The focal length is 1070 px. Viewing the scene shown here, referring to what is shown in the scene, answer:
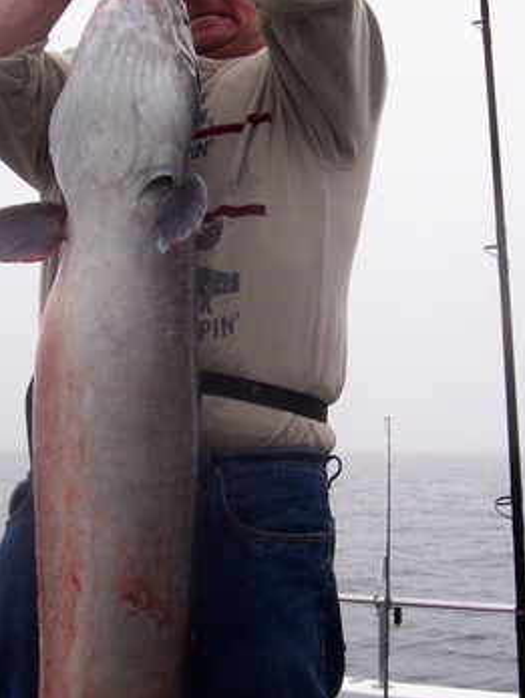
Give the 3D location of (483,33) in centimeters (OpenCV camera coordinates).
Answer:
(66, -94, 319)

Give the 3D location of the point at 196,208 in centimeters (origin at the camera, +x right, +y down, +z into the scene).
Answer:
(-11, -23, 173)

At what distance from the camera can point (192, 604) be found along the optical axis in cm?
164

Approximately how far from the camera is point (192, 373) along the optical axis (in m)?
1.72

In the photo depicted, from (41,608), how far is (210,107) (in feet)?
3.20

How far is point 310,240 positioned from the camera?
6.04 ft

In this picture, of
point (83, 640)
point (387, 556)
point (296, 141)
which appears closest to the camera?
point (83, 640)

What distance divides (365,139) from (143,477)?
2.43 ft

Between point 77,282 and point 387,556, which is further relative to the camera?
point 387,556

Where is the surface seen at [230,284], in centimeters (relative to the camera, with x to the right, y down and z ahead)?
(-5, -11, 183)

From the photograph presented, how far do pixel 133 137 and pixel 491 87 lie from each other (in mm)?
1718

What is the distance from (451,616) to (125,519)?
17019 millimetres

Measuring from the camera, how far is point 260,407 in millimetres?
1784

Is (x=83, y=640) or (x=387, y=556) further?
(x=387, y=556)

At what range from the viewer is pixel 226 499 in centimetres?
171

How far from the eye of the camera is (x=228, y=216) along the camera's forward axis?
188 centimetres

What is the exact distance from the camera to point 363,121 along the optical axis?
1.90m

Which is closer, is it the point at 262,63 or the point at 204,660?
the point at 204,660

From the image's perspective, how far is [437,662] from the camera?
1326cm

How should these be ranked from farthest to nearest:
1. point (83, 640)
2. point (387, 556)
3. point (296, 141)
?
point (387, 556) > point (296, 141) > point (83, 640)

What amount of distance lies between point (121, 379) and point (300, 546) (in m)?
0.39

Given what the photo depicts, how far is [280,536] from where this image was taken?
1707 mm

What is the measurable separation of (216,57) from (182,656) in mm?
1268
